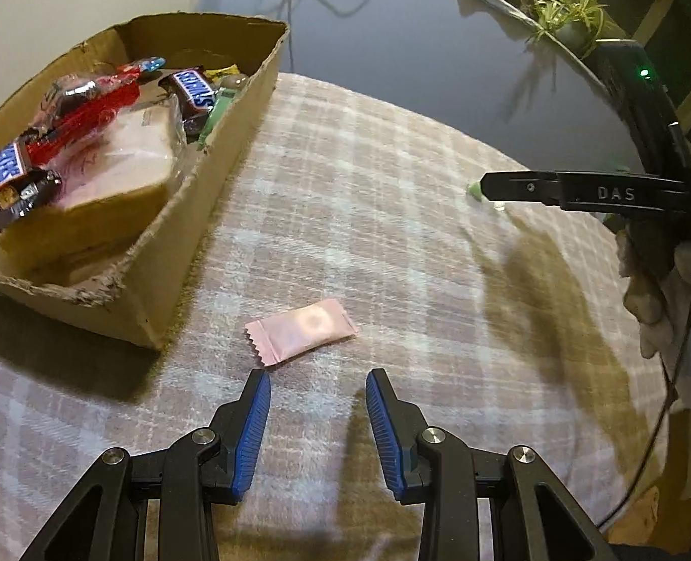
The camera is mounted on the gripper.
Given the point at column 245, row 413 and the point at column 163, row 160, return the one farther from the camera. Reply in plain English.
Between the point at column 245, row 413 and the point at column 163, row 160, the object deeper in the scene is the point at column 163, row 160.
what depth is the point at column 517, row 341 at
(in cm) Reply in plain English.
From where the picture was taken, the point at column 517, row 341 is about 18 cm away.
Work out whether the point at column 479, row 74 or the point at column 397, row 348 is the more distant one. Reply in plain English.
Of the point at column 479, row 74 and the point at column 397, row 348, the one with the larger depth is the point at column 479, row 74.
